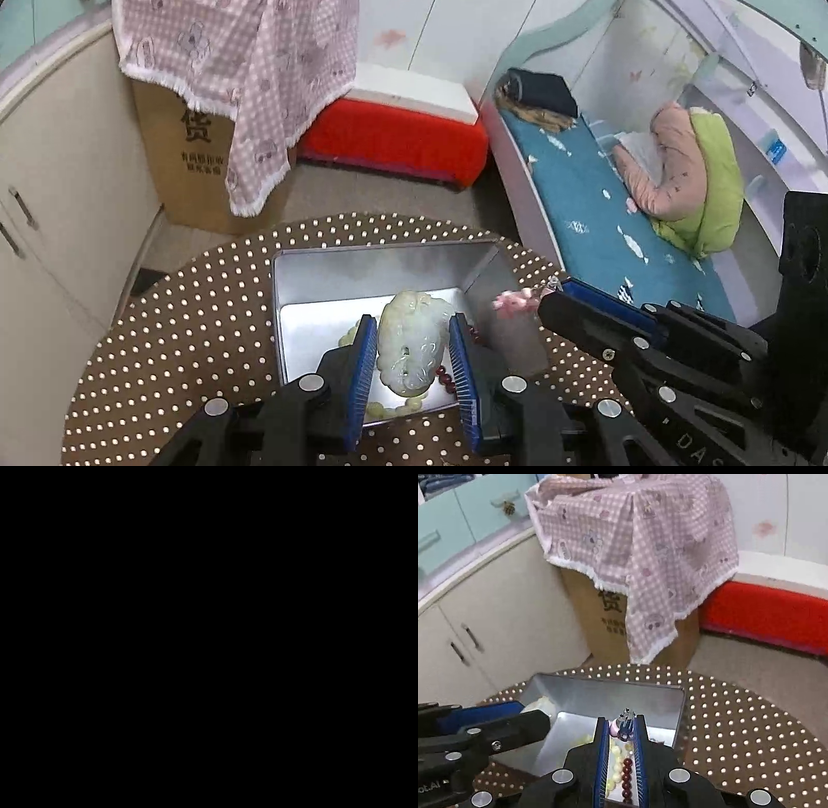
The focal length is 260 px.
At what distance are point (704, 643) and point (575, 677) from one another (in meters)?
1.21

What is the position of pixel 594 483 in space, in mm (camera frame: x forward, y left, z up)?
(944, 114, 660)

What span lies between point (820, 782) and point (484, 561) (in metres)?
0.98

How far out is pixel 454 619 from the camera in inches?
28.15

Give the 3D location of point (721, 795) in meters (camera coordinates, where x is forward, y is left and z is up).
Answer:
(0.068, -0.032, -0.048)

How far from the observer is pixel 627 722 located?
5.04 inches

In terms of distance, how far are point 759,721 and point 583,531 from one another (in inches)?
30.68

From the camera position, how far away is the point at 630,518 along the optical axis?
2.242 feet

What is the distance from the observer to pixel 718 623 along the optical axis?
4.102ft

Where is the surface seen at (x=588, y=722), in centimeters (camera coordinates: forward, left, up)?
(25.9, 3.5, -8.3)

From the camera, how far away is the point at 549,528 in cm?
87.8

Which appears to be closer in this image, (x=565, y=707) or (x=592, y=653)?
(x=565, y=707)

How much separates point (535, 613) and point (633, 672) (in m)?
0.80

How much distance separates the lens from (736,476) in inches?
40.25

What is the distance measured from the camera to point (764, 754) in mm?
190

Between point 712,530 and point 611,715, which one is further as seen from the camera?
point 712,530

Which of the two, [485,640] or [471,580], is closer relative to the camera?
[471,580]

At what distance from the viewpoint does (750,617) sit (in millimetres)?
1119

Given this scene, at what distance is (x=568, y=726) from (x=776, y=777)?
0.692 ft

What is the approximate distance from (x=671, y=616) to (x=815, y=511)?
3.190 ft

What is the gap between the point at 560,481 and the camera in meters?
0.85

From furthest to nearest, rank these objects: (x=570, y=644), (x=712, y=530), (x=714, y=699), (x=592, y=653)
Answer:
(x=592, y=653) > (x=570, y=644) > (x=712, y=530) > (x=714, y=699)

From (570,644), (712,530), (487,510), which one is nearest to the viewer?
(487,510)
